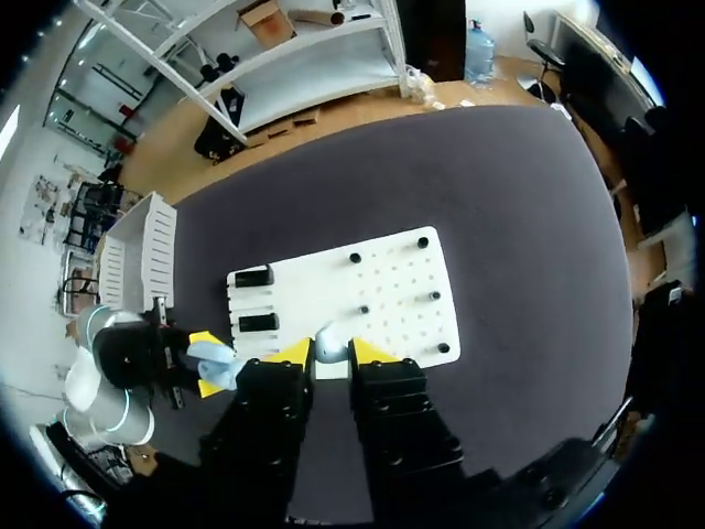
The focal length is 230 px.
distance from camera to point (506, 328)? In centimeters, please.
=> around 21.2 centimeters
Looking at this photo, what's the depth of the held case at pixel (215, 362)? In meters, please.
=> around 0.158 meters
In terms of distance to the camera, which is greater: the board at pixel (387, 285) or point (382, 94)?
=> point (382, 94)
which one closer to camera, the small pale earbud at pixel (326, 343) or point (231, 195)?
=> the small pale earbud at pixel (326, 343)
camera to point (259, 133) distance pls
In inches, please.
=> around 54.6 inches
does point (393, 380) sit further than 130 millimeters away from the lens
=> nope
